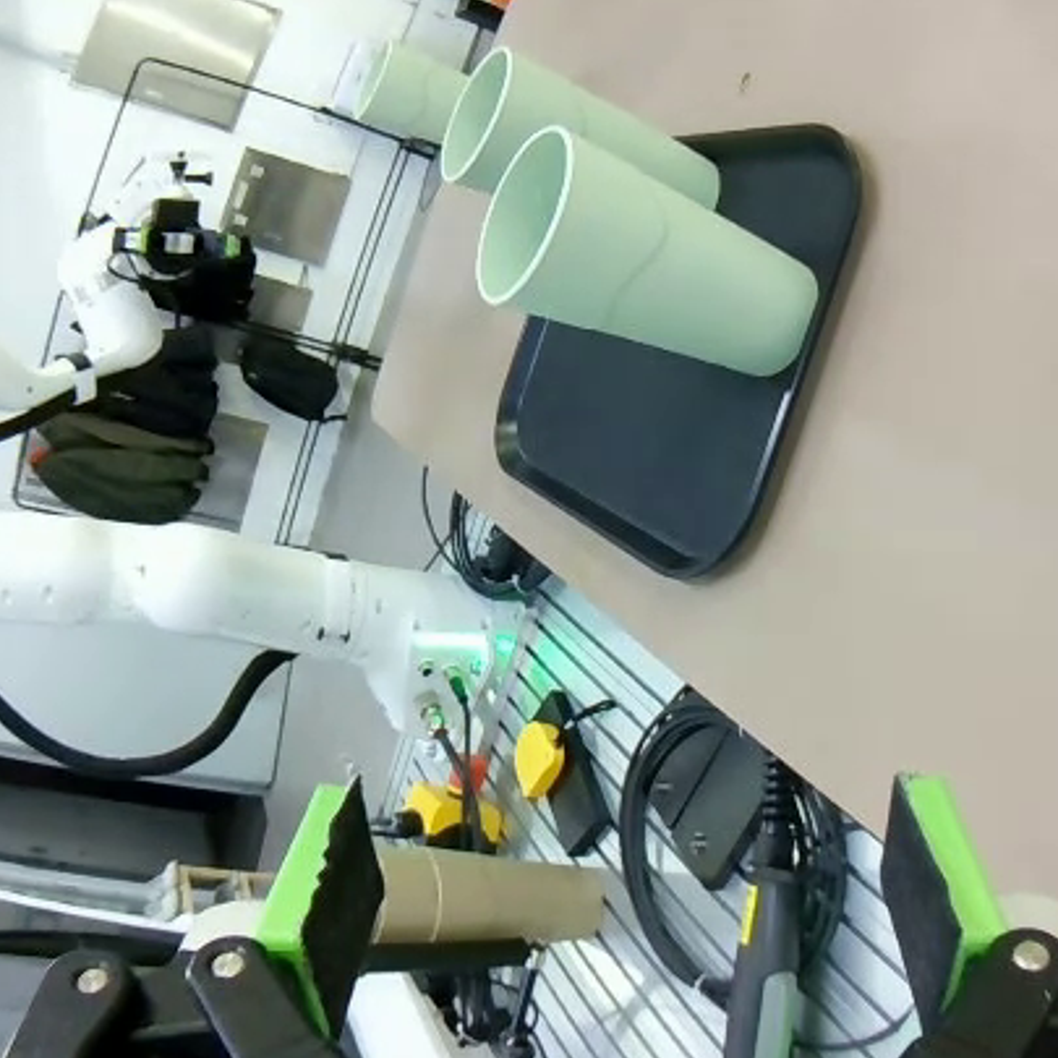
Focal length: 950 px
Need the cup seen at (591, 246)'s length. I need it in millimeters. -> 170
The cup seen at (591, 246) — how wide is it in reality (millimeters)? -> 73
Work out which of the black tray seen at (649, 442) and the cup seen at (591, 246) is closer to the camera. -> cup
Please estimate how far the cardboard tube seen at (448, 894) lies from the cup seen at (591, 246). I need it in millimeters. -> 512
